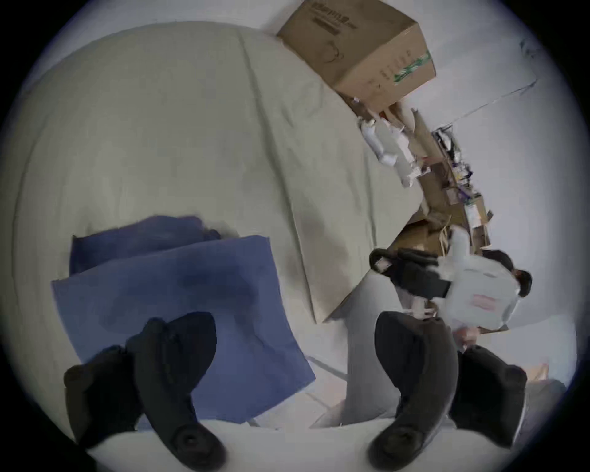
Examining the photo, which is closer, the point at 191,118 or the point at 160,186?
the point at 160,186

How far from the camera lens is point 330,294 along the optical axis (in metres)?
0.269

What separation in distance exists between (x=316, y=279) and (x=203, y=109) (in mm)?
327

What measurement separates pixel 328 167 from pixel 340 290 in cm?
24.7

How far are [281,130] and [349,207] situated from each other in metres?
0.207

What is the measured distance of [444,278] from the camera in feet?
0.511

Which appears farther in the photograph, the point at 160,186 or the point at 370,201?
the point at 370,201

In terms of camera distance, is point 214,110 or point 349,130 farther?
point 349,130

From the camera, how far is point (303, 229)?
0.860 ft

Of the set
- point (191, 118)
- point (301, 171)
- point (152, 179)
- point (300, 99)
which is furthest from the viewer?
point (300, 99)

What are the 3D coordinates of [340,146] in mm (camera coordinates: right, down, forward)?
(119, -240, 412)

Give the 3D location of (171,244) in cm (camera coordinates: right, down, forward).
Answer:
(-12.9, 0.8, 15.3)

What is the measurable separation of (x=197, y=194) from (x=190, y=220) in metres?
0.033

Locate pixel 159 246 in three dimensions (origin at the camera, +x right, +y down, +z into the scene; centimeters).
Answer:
(-14.0, 1.0, 14.4)

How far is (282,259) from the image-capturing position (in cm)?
23.0

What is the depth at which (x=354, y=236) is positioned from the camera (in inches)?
13.15

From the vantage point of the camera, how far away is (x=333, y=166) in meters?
0.360

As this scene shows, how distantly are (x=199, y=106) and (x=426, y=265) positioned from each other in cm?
40.7

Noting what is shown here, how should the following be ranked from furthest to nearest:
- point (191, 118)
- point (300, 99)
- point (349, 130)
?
point (349, 130) > point (300, 99) > point (191, 118)

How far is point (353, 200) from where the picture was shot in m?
0.366

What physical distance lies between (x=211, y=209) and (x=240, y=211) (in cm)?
3.6

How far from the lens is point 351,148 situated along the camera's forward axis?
1.484 feet

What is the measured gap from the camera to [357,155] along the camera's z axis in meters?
0.460
